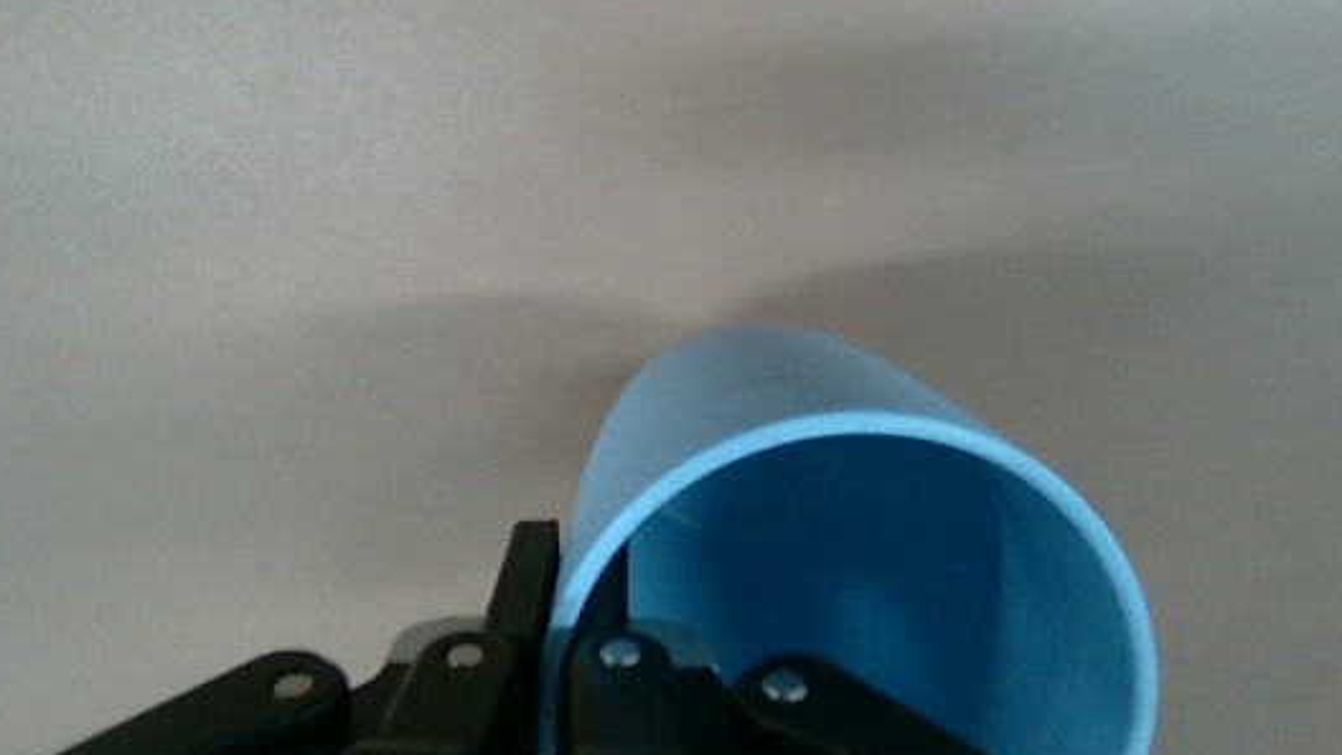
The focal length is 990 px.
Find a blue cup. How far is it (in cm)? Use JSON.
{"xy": [804, 502], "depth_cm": 23.0}
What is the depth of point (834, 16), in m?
0.240
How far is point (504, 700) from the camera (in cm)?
11.0
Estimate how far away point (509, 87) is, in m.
0.243
